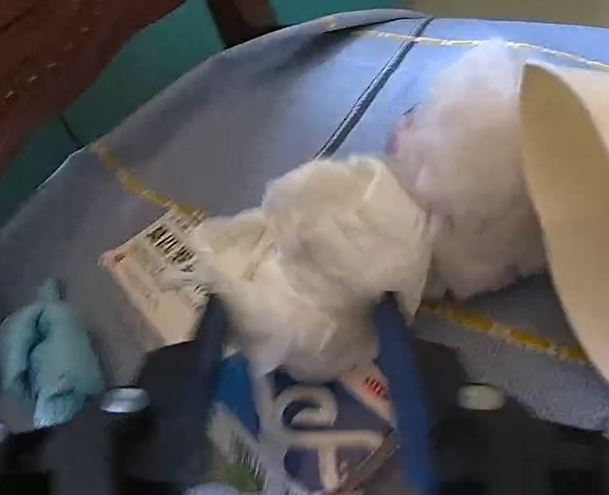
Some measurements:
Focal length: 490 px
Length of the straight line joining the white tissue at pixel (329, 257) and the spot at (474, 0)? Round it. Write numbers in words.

one hundred twenty-two centimetres

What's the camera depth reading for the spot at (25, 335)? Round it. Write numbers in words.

seventeen centimetres

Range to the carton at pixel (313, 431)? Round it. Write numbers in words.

thirteen centimetres

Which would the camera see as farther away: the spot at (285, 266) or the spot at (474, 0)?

the spot at (474, 0)

